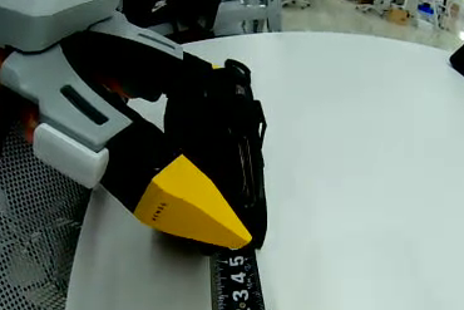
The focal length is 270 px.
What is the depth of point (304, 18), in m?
2.49
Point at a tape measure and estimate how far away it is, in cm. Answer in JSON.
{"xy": [238, 306], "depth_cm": 11.5}
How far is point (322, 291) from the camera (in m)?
0.14
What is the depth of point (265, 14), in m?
0.75
